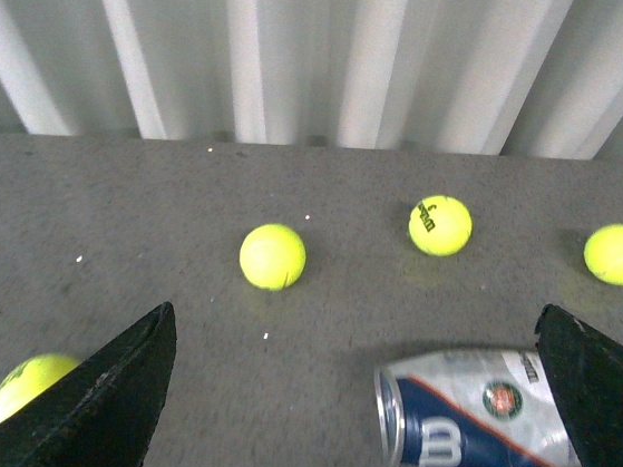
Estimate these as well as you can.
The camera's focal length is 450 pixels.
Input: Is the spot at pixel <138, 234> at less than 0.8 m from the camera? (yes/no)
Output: yes
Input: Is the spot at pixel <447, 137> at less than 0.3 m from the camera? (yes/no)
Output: no
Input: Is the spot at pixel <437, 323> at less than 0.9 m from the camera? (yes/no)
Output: yes
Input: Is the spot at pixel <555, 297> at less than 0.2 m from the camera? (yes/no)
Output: no
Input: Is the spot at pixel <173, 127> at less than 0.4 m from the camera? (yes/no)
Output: no
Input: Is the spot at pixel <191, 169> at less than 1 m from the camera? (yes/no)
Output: yes
